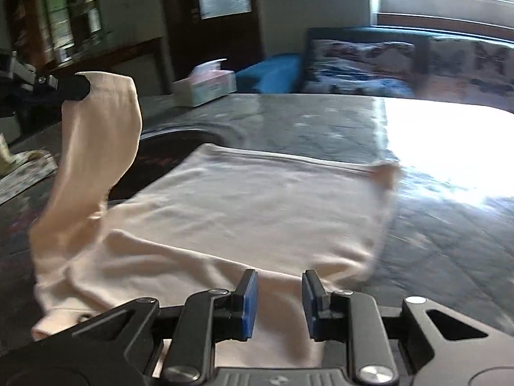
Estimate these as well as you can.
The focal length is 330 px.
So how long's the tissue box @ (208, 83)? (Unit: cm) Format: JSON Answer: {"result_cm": 15.0}
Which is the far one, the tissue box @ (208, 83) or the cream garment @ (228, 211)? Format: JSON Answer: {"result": "tissue box"}
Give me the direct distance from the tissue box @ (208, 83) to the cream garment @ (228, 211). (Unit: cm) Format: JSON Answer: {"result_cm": 47.0}
